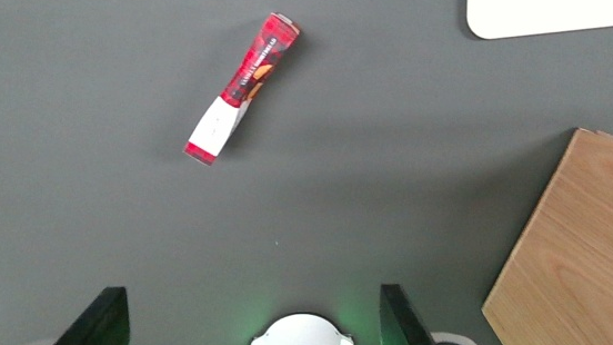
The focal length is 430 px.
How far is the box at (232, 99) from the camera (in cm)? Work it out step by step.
True size ≈ 23.1 cm
Opposite edges: (194, 157), (288, 18)
Size in pixels = √((288 − 194)² + (157 − 18)²) = 168 px
Distance = focal length × true size ÷ size in pixels = 430 × 23.1 ÷ 168 = 59.1 cm
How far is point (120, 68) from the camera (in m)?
0.64
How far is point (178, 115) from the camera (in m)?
0.66
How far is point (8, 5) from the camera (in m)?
0.61
